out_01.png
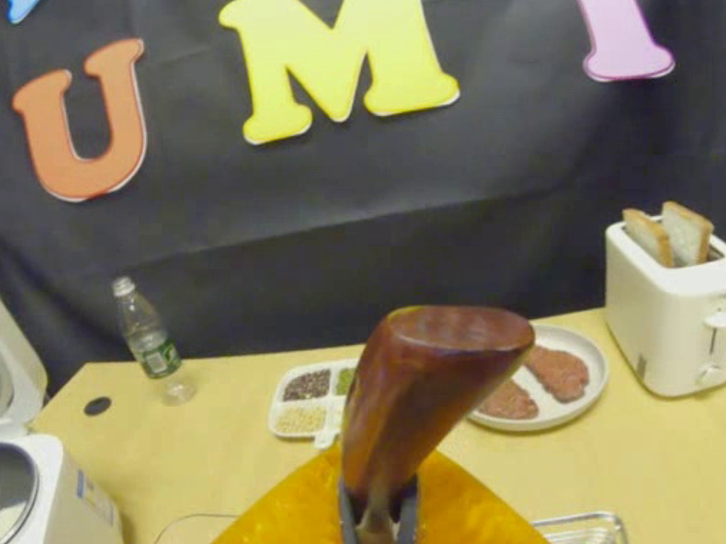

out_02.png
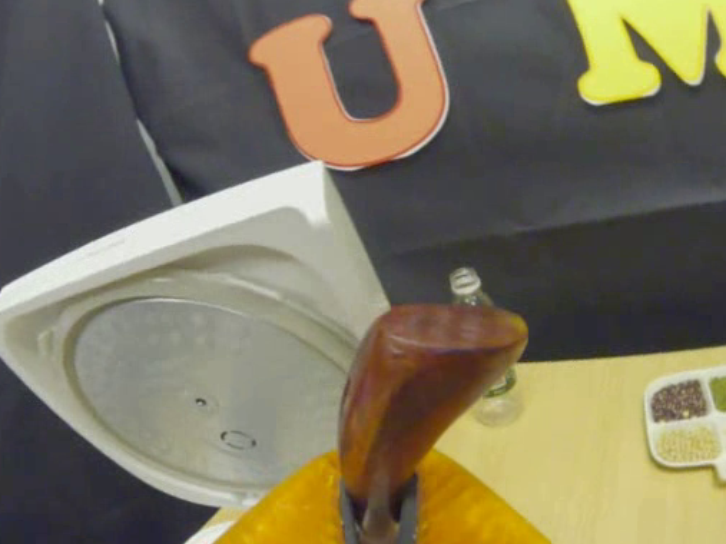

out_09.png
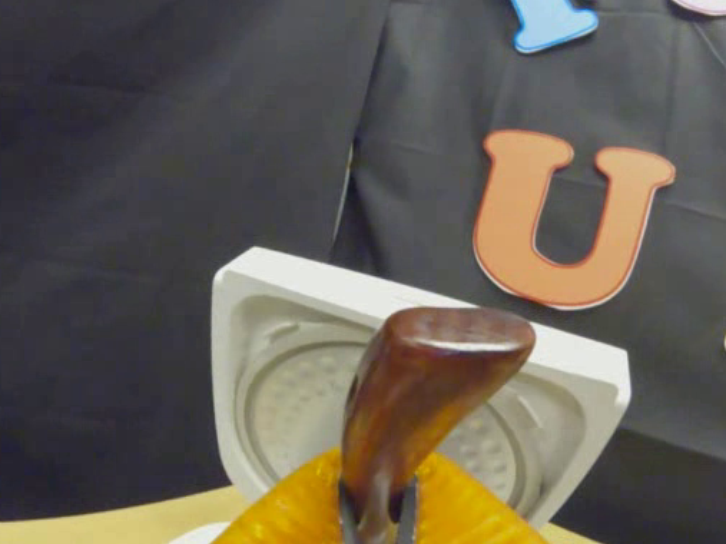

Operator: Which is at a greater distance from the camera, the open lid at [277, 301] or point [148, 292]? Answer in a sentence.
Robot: Point [148, 292], it's more distant.
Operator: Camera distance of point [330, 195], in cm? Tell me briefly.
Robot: Maybe 84 cm.
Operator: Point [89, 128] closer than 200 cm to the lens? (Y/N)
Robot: Y.
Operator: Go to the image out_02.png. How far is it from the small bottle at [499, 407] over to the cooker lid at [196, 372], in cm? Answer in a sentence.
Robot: I get 42 cm.
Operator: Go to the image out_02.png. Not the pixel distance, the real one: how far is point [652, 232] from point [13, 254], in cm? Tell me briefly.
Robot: Looks like 113 cm.
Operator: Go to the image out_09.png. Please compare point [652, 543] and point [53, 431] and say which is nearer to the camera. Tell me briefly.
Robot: Point [652, 543], it seems.
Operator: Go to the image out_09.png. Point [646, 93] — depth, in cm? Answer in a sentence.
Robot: It's 61 cm away.
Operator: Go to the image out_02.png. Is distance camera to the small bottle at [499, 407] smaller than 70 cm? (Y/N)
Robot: Y.
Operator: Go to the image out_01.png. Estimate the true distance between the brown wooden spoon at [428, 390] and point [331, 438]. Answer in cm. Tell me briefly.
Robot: Somewhere around 46 cm.
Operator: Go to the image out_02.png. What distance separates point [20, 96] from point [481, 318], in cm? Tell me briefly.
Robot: Roughly 97 cm.
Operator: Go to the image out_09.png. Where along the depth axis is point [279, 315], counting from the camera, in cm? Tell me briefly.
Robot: Estimated at 24 cm.
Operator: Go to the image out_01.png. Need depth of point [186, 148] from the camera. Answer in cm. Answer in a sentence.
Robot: I'd say 73 cm.
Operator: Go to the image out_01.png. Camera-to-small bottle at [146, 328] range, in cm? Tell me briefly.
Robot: Looks like 60 cm.
